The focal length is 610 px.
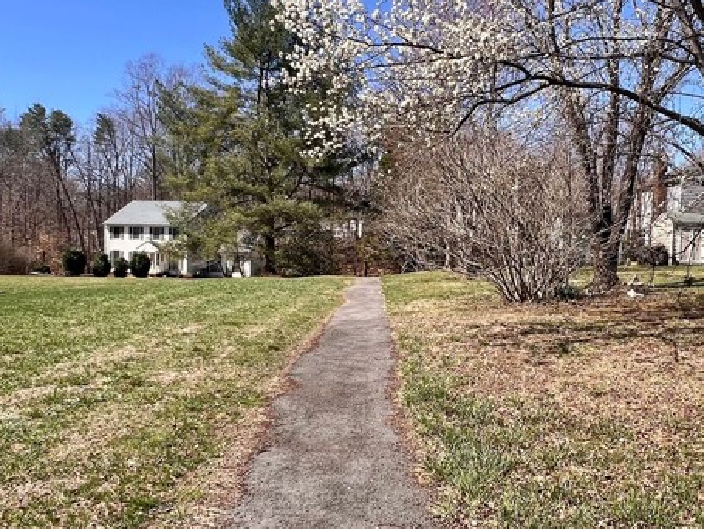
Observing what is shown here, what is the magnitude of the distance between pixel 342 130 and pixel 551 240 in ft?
15.3

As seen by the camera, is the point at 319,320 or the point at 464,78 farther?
the point at 319,320

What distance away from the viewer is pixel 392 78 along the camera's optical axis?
23.9 ft

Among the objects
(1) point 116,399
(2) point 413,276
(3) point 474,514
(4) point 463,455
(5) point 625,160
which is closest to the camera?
(3) point 474,514

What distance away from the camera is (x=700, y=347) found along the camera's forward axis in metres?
6.76

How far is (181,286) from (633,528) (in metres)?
18.9

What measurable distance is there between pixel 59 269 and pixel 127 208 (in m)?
6.93

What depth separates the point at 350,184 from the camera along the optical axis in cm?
3228

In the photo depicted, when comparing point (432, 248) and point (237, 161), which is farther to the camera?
point (237, 161)

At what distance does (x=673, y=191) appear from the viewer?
1078 cm

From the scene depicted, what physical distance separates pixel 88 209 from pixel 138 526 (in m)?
53.1

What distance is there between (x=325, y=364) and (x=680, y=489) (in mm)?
4562

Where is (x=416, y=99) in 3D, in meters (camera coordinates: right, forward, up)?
(0.77, 7.13, 1.94)

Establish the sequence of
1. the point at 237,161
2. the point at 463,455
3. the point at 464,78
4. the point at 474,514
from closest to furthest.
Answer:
the point at 474,514
the point at 463,455
the point at 464,78
the point at 237,161

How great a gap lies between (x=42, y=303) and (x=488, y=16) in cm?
1178

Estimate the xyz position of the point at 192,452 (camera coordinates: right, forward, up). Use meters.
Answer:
(-1.05, 4.20, -1.26)

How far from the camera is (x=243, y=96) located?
3129 cm

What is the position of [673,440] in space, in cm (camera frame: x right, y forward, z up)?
(216, 391, -118)

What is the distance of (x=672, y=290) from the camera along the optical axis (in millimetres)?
13312

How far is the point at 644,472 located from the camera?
3412 millimetres

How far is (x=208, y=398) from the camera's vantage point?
5592 millimetres

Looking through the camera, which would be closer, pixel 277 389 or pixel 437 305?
pixel 277 389

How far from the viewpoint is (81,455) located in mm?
4082
